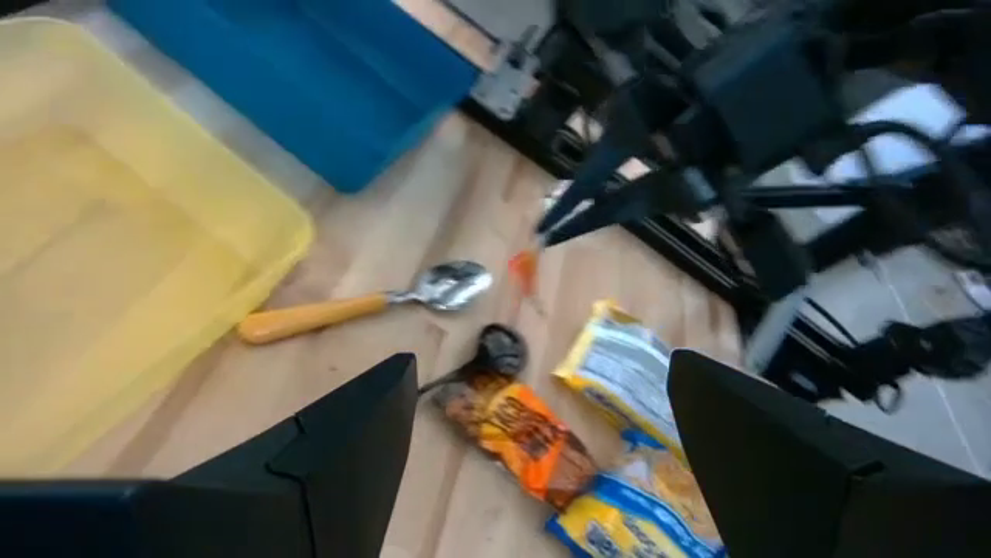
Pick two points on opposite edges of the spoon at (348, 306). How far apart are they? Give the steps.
Physical span ≈ 19.1 cm
Endpoints: (237, 329), (491, 278)
Apparent span = sqrt((491 - 237)^2 + (329 - 278)^2) = 259 px
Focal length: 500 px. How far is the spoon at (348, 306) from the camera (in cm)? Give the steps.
Distance = focal length * physical span / apparent span = 500 * 19.1 / 259 = 36.9 cm
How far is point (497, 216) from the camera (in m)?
0.50
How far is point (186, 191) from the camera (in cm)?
31.8
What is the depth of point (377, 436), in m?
0.08
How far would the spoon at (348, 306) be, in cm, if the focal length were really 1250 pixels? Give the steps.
Distance = focal length * physical span / apparent span = 1250 * 19.1 / 259 = 92.2 cm
